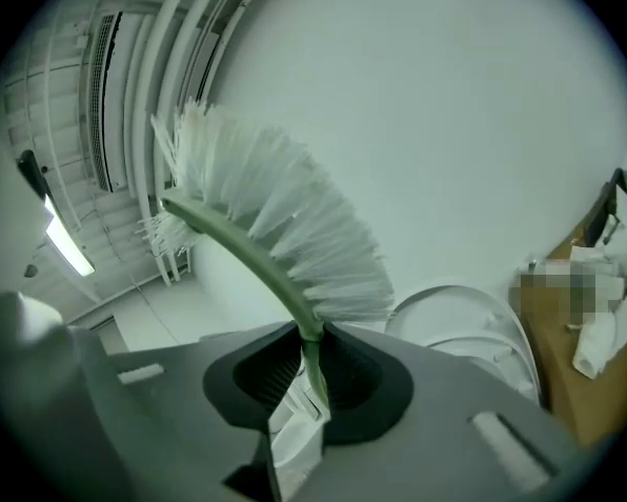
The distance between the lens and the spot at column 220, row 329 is 80.3 inches.
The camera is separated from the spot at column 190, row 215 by 3.0 inches.
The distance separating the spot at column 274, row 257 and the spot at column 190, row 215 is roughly 2.2 inches.
